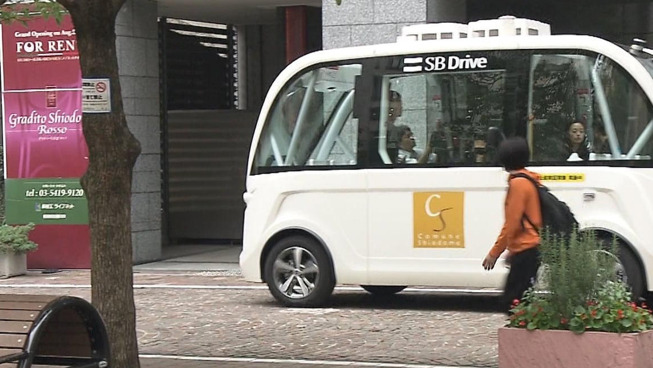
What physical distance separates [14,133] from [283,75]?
21.0 feet

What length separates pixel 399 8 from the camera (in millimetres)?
17245

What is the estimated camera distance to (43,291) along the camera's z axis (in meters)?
16.4

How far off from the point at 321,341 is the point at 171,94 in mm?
12184

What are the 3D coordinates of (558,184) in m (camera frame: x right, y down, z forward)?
(2.24, 0.01, 12.73)

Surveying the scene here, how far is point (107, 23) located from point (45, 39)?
1095cm

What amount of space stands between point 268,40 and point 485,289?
10.3 metres

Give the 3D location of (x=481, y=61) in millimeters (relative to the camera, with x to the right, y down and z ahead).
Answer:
(1558, -1238, 13294)

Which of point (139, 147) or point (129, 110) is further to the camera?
point (129, 110)

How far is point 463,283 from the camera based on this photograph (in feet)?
43.5

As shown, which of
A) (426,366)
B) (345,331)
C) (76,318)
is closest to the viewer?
(76,318)

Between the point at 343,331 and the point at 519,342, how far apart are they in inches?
161

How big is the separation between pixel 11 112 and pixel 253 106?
598 cm

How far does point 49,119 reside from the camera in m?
19.0

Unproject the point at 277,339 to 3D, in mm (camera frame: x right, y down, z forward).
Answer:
(-437, 1379, 11732)

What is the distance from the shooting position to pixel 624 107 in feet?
41.1

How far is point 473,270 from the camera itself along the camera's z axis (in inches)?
517

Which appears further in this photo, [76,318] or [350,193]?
[350,193]

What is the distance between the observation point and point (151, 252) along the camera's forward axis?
782 inches

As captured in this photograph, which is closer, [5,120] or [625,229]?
[625,229]

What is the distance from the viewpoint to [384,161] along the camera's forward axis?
1372cm

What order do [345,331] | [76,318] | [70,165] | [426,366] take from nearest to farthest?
[76,318], [426,366], [345,331], [70,165]

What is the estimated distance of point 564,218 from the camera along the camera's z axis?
924 cm
